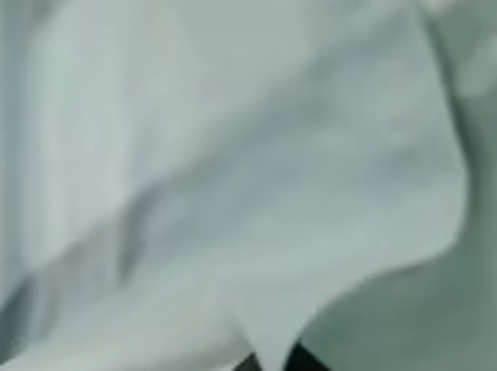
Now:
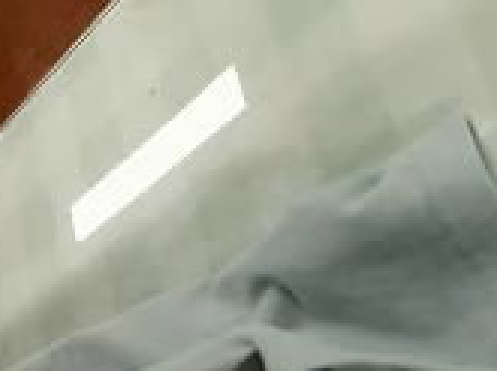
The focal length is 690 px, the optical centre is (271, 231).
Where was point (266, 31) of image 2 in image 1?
out of view
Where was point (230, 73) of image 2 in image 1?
out of view
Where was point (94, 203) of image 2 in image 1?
out of view
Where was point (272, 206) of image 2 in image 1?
out of view
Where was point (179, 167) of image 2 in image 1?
out of view
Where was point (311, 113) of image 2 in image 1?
out of view
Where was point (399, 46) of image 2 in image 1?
out of view
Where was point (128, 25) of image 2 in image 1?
out of view
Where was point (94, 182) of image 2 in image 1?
out of view
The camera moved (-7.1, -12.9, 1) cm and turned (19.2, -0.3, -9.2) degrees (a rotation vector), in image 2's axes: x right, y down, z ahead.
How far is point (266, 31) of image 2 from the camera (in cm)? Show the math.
Match in image 1: out of view, so can't triangulate
Depth by eye: about 32.3 cm
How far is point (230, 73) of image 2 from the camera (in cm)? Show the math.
Match in image 1: out of view, so can't triangulate
Depth by eye: about 33.8 cm
